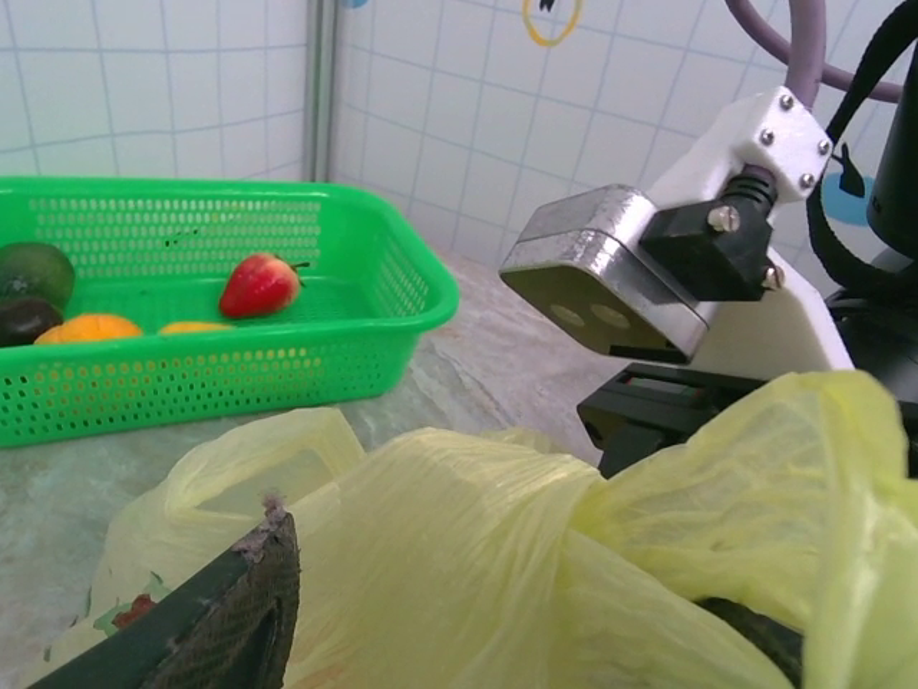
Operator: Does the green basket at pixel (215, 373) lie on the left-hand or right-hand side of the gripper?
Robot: left
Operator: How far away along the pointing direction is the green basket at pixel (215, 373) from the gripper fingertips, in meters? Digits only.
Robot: 0.257
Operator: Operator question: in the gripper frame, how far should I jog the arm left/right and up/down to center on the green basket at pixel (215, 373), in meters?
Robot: left by 0.165 / down by 0.117
